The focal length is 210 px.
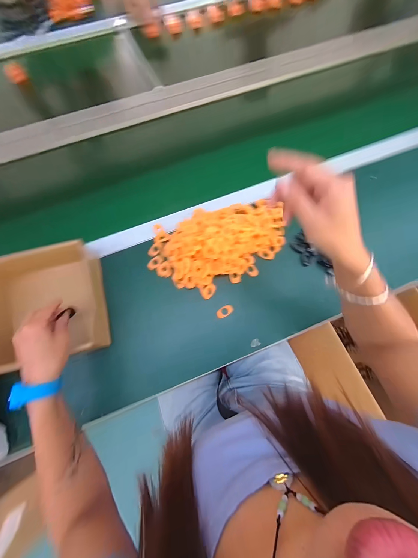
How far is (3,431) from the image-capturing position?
35.4cm

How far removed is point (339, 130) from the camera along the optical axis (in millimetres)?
1806

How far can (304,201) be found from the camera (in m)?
0.23

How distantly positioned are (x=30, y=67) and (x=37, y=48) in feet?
0.23

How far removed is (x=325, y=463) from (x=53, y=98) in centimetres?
135.5

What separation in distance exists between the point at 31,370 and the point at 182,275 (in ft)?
0.87

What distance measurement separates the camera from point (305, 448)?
214mm

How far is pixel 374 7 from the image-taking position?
1.07 m

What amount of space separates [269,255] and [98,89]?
1358 millimetres

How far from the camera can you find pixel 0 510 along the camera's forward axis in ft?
2.03

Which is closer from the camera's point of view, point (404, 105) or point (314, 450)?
point (314, 450)

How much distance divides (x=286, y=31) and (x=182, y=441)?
1.98 meters

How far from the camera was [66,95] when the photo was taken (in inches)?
36.45

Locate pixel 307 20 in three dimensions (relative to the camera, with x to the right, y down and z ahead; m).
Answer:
(0.556, -1.452, 1.200)

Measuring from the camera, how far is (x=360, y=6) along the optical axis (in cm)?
108.4

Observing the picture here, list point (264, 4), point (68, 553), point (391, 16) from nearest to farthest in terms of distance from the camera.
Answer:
1. point (68, 553)
2. point (264, 4)
3. point (391, 16)

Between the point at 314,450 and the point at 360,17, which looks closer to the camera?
the point at 314,450

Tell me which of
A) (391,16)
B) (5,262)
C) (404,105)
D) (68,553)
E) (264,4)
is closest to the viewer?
(68,553)

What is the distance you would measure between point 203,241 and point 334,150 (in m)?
2.21

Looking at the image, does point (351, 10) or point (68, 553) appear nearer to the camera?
point (68, 553)

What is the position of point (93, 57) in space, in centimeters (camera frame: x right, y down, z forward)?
(-55.5, -106.7, 103.0)

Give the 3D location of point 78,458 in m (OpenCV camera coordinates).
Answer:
(-0.184, 0.253, 0.301)

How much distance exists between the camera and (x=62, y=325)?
34.9 centimetres
